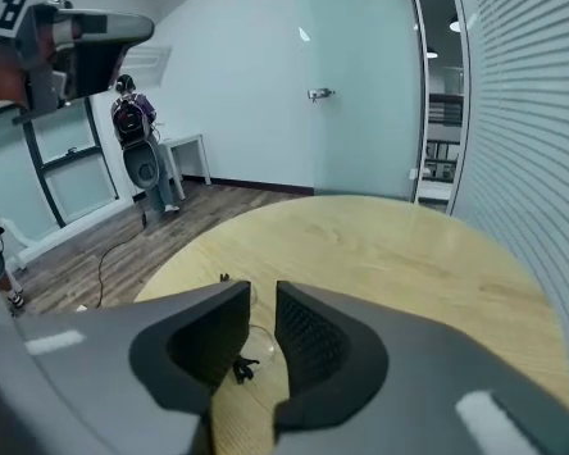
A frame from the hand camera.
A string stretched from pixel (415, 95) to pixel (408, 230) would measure 137.9 centimeters.
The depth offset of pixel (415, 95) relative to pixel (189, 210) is -91.2 centimeters.
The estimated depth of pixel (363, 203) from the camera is 40.5 centimeters.
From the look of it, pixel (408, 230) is 31.6 centimeters from the camera.
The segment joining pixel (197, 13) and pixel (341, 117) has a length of 200.1 centimeters.
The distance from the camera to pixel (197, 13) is 118.4 centimeters.
